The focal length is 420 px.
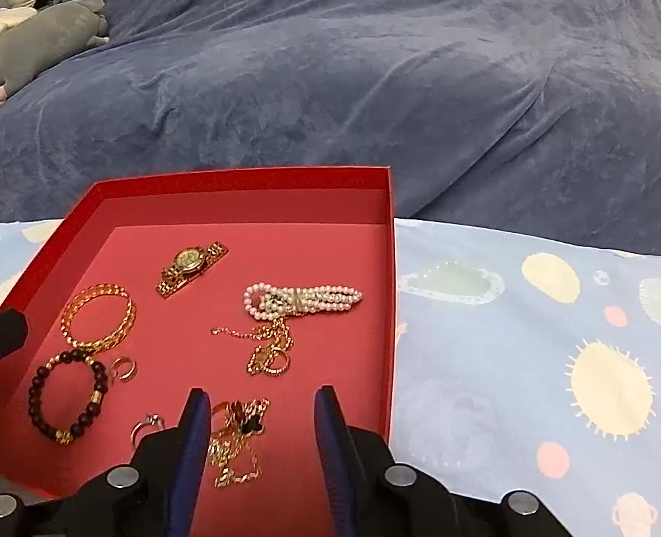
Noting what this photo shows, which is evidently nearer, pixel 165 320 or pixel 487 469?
pixel 487 469

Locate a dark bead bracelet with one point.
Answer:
[67,399]

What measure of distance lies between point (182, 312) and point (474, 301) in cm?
18.9

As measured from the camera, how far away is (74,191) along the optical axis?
0.80 meters

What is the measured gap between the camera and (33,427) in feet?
0.63

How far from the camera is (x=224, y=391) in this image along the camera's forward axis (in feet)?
0.71

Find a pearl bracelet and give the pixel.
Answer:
(303, 298)

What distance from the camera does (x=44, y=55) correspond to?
0.81 meters

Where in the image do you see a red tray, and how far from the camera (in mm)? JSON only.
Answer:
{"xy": [241, 190], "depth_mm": 298}

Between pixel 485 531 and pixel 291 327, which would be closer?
pixel 485 531

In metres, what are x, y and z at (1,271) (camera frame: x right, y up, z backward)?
(-0.306, 0.001, -0.299)

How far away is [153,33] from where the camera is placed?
924mm

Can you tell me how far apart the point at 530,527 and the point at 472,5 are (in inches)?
41.05

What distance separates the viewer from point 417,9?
0.81m

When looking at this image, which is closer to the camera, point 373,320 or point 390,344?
point 390,344

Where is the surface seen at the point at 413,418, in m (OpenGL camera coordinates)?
(0.044, -0.075, -0.199)

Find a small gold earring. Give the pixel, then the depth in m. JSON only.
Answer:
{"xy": [124, 369], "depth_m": 0.228}

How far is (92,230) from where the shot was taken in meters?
0.30

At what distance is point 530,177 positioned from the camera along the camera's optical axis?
650mm

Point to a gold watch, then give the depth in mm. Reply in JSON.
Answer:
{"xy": [192, 260], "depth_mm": 275}

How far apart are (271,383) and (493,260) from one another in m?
0.17

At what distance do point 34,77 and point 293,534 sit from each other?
118.9 cm

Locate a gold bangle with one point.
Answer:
(99, 318)
